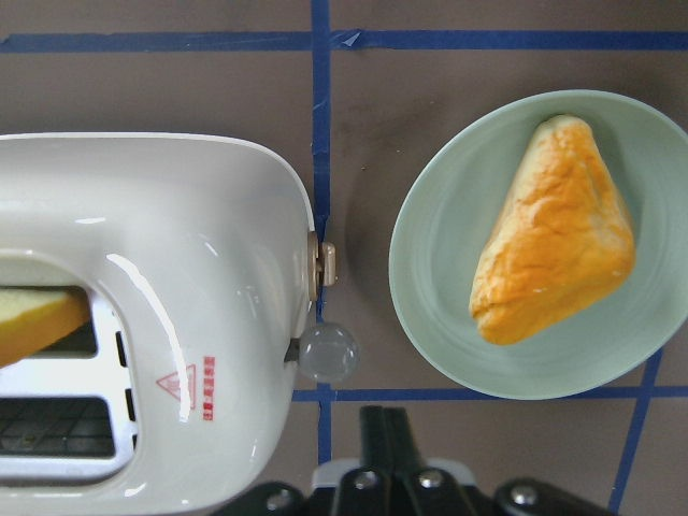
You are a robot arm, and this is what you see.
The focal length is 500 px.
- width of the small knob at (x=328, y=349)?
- 0.022 meters
